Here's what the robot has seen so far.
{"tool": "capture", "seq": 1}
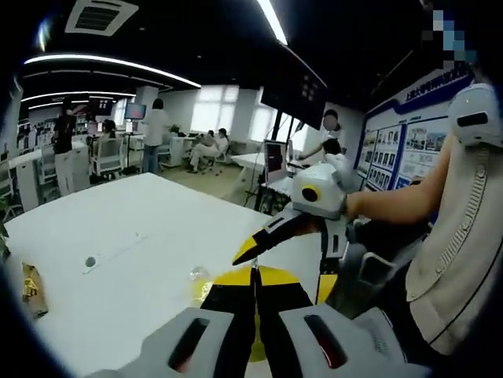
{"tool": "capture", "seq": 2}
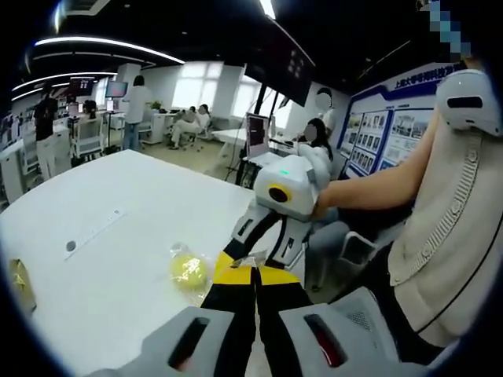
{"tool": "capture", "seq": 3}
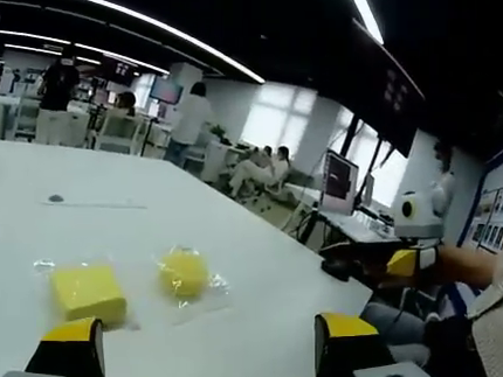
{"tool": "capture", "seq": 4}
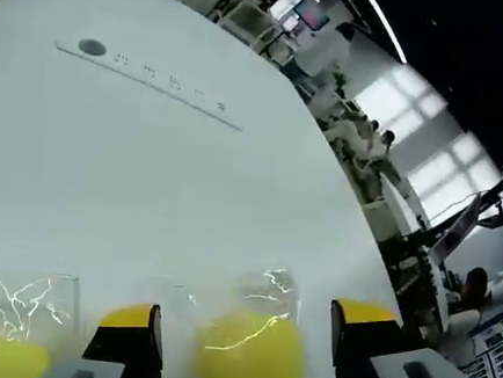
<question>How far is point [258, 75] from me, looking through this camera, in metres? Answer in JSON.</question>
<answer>{"value_m": 0.7}</answer>
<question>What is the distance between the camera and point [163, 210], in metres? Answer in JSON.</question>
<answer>{"value_m": 0.2}</answer>
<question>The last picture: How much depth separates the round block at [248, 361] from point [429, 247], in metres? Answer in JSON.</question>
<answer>{"value_m": 0.5}</answer>
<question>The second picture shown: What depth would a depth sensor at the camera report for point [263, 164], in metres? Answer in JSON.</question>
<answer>{"value_m": 0.8}</answer>
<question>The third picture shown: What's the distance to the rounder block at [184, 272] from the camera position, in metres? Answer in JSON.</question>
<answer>{"value_m": 0.4}</answer>
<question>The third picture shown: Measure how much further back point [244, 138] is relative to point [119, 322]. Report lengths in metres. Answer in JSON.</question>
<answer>{"value_m": 5.7}</answer>
